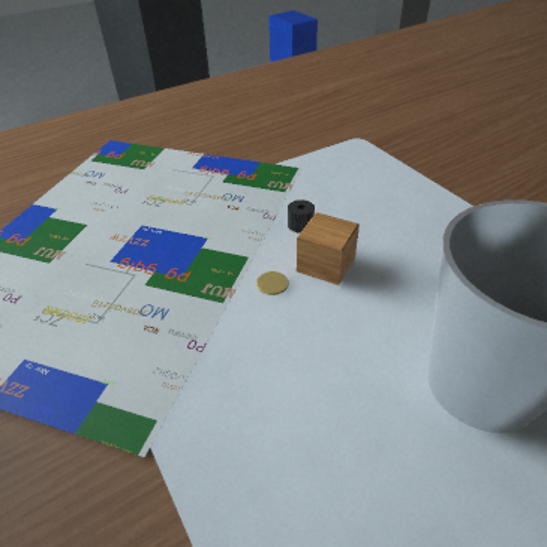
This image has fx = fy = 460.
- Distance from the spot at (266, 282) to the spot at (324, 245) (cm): 5
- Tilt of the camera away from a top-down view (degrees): 47
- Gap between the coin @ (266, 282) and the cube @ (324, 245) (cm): 1
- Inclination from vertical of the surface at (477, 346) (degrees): 8
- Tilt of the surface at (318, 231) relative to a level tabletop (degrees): 0
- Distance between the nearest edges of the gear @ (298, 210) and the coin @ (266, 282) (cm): 5
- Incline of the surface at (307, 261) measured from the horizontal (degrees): 90
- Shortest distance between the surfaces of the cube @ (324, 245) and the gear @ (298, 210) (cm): 2
